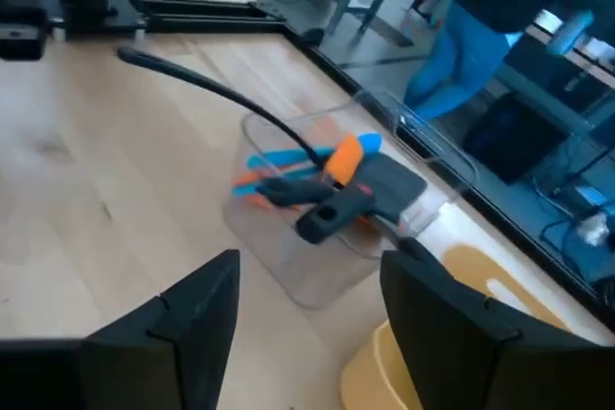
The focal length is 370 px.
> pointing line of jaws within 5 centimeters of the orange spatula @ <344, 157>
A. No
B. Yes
A
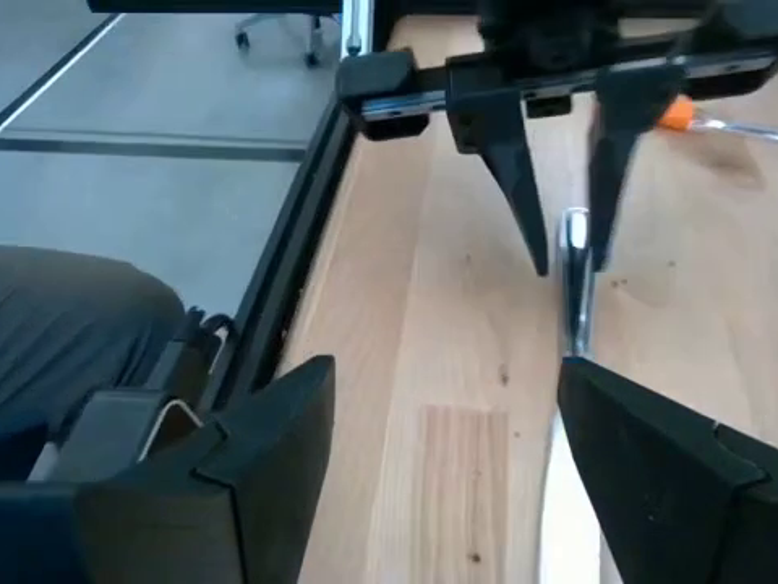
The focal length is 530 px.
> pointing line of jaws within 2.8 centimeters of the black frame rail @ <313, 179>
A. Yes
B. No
B
